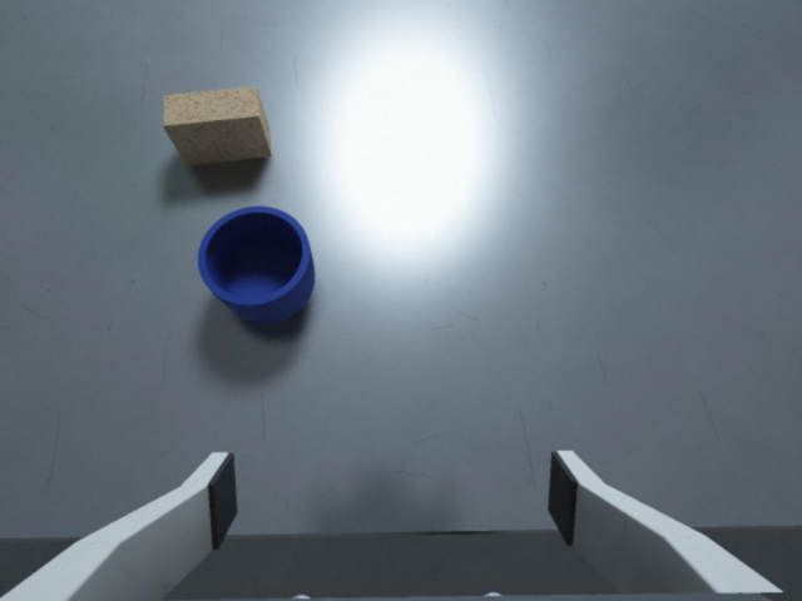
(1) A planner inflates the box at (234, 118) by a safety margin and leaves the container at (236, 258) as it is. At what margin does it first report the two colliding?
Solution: 6.8 cm
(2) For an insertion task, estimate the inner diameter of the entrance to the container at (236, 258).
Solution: 5.8 cm
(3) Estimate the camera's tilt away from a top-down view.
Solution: 21°
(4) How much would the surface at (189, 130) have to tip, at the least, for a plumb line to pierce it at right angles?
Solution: 89°
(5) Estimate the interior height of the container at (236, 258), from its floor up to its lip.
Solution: 3.4 cm
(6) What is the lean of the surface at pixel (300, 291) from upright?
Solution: 1°
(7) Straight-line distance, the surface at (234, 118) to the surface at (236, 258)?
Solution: 9.4 cm
